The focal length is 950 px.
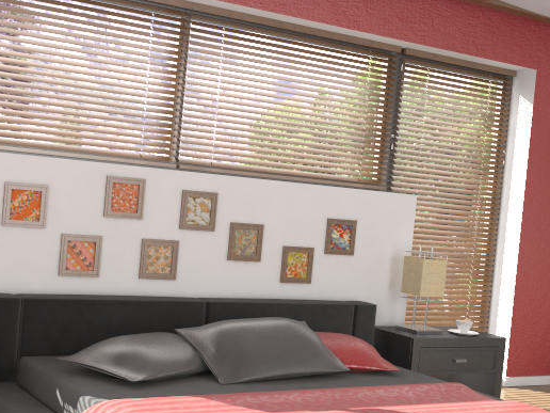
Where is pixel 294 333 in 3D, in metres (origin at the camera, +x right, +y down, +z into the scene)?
(0.09, 0.58, 4.33)

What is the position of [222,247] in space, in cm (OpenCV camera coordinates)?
(-27, 21, 493)

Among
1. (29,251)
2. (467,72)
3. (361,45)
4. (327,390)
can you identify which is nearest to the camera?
(327,390)

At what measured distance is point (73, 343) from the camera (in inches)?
171

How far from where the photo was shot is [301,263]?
5.20m

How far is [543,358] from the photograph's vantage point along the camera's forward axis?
6.41 m

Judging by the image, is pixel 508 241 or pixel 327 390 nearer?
pixel 327 390

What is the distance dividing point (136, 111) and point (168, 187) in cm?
51

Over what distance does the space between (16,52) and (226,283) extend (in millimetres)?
1553

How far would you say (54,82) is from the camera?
4.70m

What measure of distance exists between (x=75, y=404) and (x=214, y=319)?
1.25 m

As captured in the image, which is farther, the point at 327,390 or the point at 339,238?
the point at 339,238

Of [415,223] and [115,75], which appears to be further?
[415,223]

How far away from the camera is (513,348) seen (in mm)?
6252

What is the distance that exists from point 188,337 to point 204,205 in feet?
2.90

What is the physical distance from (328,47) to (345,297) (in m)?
1.48

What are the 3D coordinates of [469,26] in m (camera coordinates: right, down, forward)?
(1.21, -1.12, 5.88)

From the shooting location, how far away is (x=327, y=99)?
555 centimetres

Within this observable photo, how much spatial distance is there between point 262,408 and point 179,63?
7.45 feet

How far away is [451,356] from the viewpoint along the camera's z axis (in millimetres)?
5240

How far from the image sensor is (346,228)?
5.35 m

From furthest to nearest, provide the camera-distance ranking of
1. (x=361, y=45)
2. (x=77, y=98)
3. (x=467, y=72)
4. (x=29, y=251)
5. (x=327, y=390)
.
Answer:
1. (x=467, y=72)
2. (x=361, y=45)
3. (x=77, y=98)
4. (x=29, y=251)
5. (x=327, y=390)

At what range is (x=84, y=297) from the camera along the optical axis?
14.4 feet
